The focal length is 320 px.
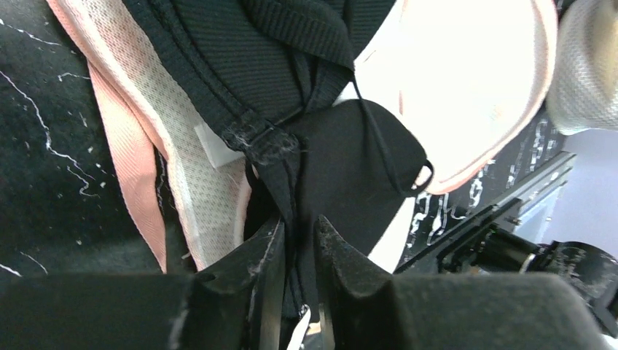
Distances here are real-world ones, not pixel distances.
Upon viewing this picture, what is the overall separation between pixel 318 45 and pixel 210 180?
8.0 centimetres

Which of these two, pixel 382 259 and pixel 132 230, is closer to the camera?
pixel 132 230

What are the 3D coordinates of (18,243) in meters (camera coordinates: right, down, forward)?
(-0.119, 0.027, 0.129)

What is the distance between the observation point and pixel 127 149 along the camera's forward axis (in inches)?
5.21

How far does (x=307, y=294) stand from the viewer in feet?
0.496

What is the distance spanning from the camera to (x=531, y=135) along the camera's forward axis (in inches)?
16.47

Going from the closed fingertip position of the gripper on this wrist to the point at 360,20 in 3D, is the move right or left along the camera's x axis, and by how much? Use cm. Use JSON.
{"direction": "right", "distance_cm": 2.9}

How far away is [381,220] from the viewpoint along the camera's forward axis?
8.24 inches

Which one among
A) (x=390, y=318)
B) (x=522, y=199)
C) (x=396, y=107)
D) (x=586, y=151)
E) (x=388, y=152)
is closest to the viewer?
(x=390, y=318)

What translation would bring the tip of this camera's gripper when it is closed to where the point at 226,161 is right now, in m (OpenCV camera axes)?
(-0.036, -0.027, 0.005)

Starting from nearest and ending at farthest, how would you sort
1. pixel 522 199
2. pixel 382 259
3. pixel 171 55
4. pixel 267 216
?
1. pixel 171 55
2. pixel 267 216
3. pixel 382 259
4. pixel 522 199

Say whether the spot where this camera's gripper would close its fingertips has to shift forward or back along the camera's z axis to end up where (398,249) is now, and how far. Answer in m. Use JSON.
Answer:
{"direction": "forward", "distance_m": 0.101}

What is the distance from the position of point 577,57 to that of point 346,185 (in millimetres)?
327

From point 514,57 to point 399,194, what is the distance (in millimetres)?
213

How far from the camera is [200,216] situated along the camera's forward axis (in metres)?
0.156

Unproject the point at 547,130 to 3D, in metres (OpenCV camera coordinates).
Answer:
(0.353, -0.068, 0.450)

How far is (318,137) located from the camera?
0.145 metres

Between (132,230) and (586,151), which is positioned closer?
(132,230)

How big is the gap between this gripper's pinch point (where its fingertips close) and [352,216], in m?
0.047

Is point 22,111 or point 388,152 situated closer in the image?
point 22,111

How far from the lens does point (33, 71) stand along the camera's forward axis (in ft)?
0.373

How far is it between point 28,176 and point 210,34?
3.60 inches

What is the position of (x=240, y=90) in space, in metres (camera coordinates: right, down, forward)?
(-0.025, -0.035, 0.124)

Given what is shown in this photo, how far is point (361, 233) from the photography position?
7.82 inches

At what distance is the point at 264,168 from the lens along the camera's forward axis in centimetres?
12.7

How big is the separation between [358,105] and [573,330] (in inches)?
5.71

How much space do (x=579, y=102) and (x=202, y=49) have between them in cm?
39.8
